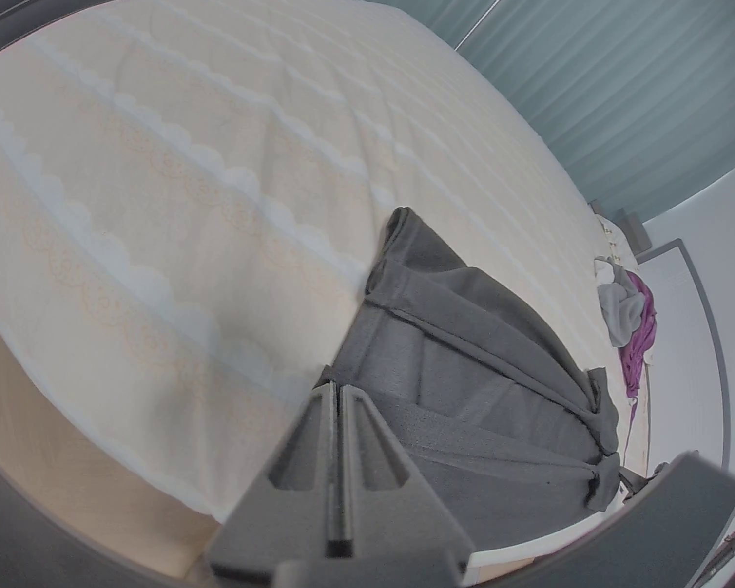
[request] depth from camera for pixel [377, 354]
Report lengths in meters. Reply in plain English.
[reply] From the viewpoint of this photo, pixel [377, 354] is 0.14 meters away.
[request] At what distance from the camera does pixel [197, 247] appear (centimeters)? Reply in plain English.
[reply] Seen from the camera, pixel [197, 247] lies at a depth of 11 centimeters.
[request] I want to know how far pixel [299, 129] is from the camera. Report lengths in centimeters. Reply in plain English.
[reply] From where the picture was taken, pixel [299, 129] is about 17 centimeters away.
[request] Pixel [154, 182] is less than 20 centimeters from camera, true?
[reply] Yes.
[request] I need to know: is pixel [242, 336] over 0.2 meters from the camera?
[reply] No.
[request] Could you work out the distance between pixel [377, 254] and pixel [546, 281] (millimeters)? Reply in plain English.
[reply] The actual distance between pixel [377, 254] and pixel [546, 281] is close to 295 millimeters.
